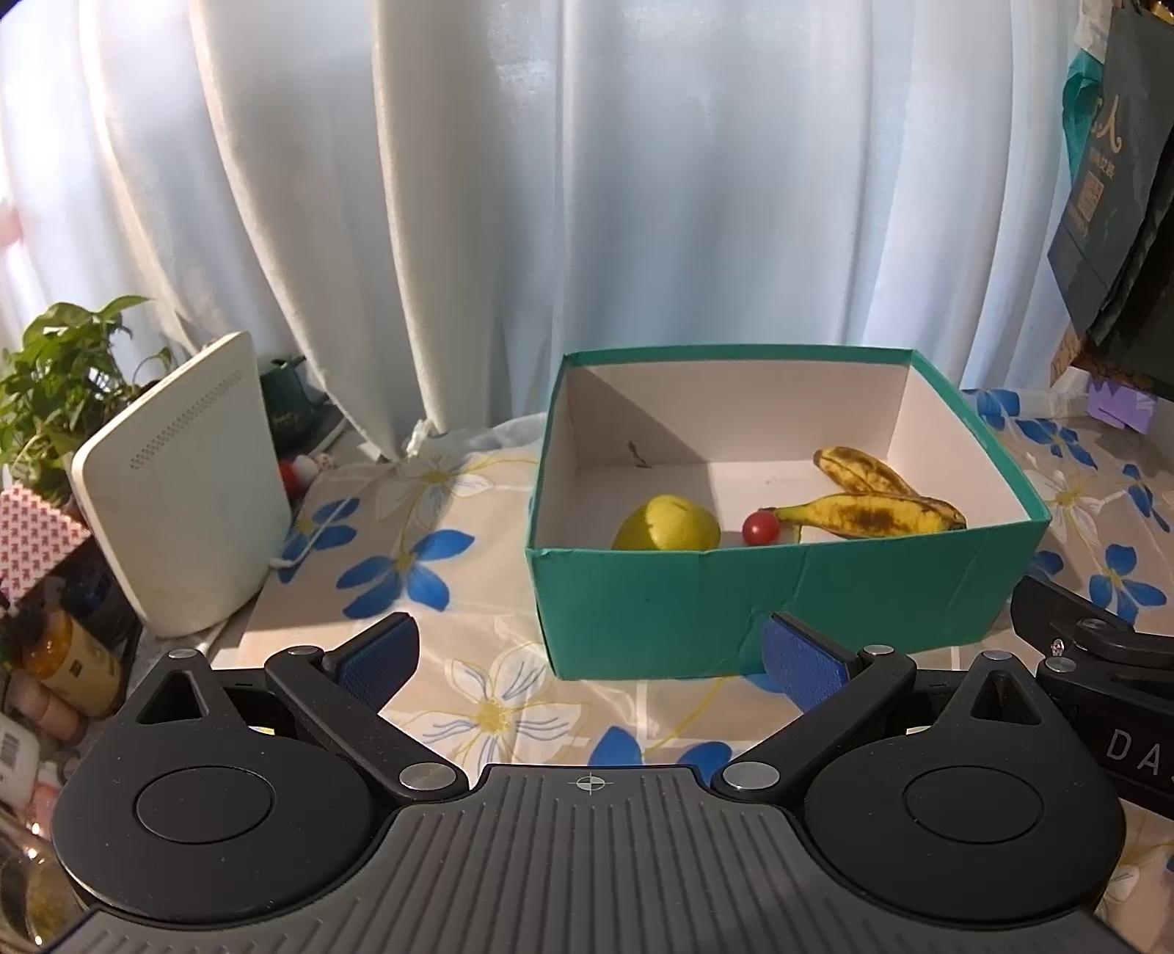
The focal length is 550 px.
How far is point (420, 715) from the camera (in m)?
0.294
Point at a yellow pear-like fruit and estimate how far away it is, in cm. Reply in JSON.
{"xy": [670, 521], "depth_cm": 32.5}
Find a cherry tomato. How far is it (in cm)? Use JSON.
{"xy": [760, 528], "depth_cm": 36.5}
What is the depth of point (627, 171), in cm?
41.9
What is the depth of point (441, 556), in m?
0.397
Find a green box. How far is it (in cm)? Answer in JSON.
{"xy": [719, 425], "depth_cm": 43.4}
